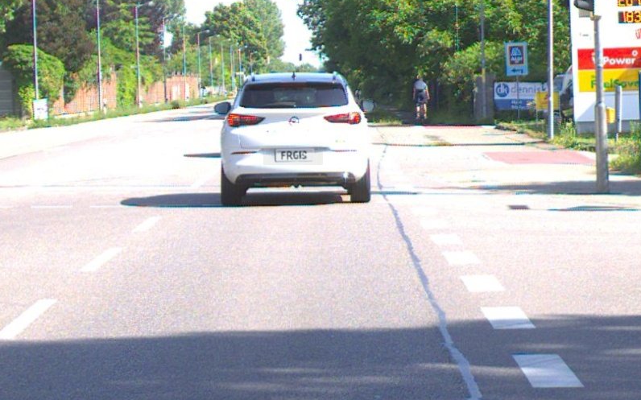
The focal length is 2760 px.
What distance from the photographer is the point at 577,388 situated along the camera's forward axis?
13702mm

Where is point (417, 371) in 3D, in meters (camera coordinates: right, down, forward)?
(0.51, 0.89, 14.48)

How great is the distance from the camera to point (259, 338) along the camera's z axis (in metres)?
16.5

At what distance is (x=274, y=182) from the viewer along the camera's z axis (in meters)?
32.6

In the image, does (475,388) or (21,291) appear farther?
(21,291)

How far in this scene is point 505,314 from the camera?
58.4ft

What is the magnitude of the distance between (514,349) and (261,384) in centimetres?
210

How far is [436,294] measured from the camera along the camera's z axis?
19.6 m

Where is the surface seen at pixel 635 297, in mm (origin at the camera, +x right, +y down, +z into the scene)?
(2155, 661, 18854)

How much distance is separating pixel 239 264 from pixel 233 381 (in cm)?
883

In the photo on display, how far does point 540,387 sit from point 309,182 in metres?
19.0

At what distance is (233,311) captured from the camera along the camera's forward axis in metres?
18.4

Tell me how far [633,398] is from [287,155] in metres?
19.3

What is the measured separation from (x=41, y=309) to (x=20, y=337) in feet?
6.22

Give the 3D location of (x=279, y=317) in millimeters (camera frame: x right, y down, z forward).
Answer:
(-262, 752, 17846)

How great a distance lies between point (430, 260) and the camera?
76.4ft

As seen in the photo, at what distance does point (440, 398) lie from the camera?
13.3 metres

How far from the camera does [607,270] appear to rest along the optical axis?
21.3 meters

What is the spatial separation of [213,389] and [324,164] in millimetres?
18755
